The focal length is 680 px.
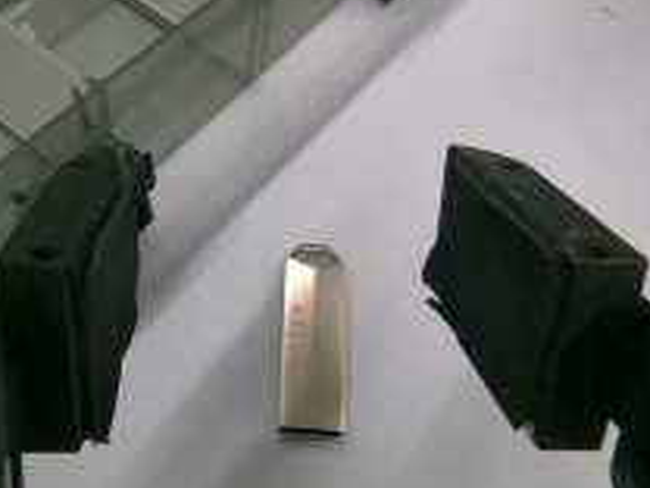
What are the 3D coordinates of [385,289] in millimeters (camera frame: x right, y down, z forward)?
(12, 9, 147)

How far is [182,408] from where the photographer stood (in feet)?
0.421

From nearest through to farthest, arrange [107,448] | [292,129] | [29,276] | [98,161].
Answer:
1. [29,276]
2. [98,161]
3. [107,448]
4. [292,129]

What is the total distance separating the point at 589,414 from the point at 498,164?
34 mm

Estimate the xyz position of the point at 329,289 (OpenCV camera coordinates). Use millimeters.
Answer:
(1, 9, 141)

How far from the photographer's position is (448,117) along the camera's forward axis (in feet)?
0.565

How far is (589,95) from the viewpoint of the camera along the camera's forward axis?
0.599 ft

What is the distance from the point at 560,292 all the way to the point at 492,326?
16 millimetres

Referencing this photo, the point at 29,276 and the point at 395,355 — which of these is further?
the point at 395,355

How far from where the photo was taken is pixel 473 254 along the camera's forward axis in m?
0.095

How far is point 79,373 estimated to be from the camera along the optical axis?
0.230ft

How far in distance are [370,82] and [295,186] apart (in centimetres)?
3.8

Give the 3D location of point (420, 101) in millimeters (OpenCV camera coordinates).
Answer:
(24, -36, 173)

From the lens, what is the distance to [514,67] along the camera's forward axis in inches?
7.23

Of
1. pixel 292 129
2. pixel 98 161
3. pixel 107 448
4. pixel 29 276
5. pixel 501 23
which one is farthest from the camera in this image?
pixel 501 23

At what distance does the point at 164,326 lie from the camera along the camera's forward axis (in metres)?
0.135

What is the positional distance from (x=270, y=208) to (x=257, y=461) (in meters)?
0.054

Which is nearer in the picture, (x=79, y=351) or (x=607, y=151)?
(x=79, y=351)

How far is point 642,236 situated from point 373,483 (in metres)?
0.086

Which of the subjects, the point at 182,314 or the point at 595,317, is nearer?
the point at 595,317

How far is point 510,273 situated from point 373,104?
9.3cm

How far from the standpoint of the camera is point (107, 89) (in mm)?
111

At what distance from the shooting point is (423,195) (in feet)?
0.525
